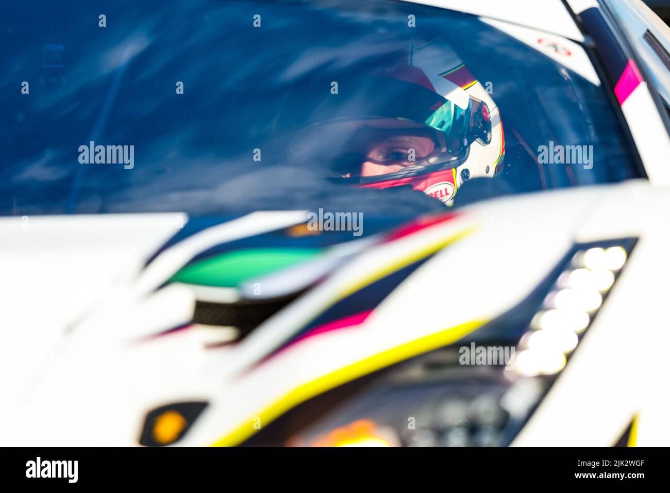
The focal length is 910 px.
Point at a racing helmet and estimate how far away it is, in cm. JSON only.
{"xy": [398, 124], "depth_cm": 138.4}
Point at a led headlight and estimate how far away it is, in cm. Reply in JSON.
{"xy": [462, 386], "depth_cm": 114.7}
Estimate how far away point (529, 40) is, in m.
1.316
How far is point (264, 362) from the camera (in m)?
1.130
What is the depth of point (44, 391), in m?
1.138
